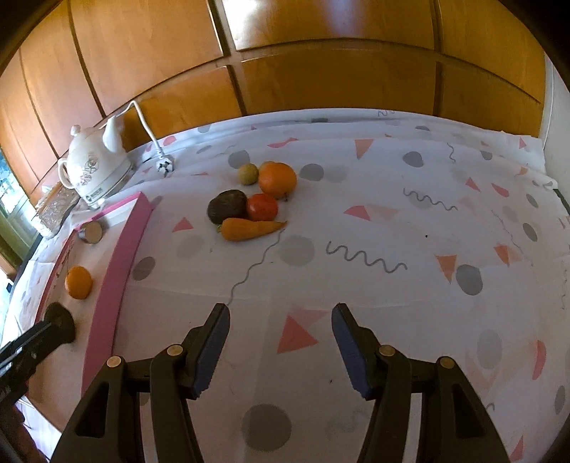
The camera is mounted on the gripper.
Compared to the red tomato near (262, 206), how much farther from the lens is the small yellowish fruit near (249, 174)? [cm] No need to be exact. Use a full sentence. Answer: From the viewpoint, the small yellowish fruit near (249, 174) is farther than the red tomato near (262, 206) by approximately 5 cm.
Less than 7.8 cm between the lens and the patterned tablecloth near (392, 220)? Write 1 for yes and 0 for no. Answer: 0
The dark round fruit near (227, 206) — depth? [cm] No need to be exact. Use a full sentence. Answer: The camera's distance to the dark round fruit near (227, 206) comes out to 21 cm.
